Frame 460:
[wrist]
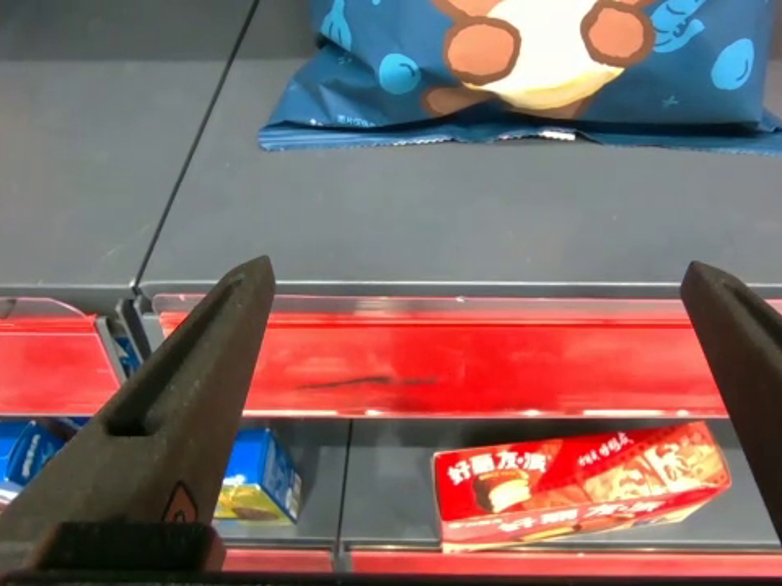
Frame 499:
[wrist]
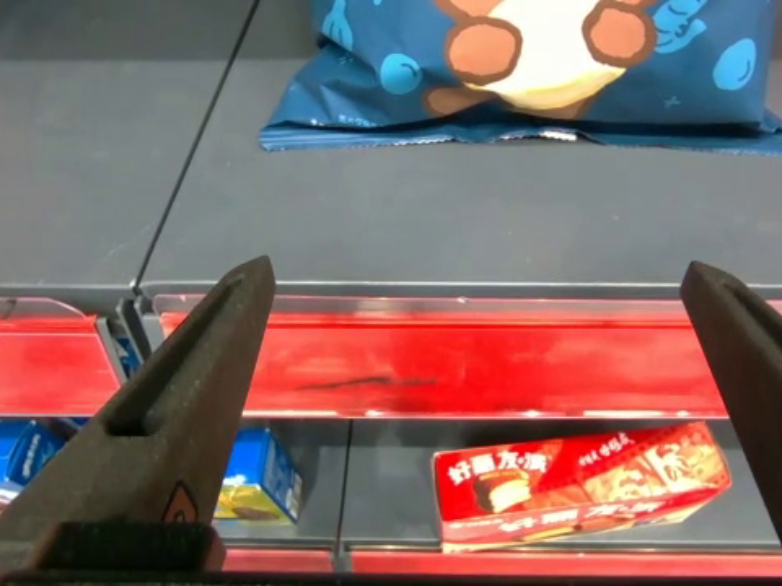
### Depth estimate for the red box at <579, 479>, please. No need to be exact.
43 cm

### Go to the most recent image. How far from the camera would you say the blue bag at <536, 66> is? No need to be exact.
18 cm

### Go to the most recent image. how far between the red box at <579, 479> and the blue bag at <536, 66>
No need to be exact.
35 cm

